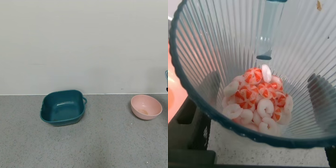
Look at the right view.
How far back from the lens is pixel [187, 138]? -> 0.070 meters
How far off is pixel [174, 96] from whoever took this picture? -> 0.257 meters
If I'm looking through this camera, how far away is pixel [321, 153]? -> 0.367 meters
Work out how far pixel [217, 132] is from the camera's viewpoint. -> 0.274 meters
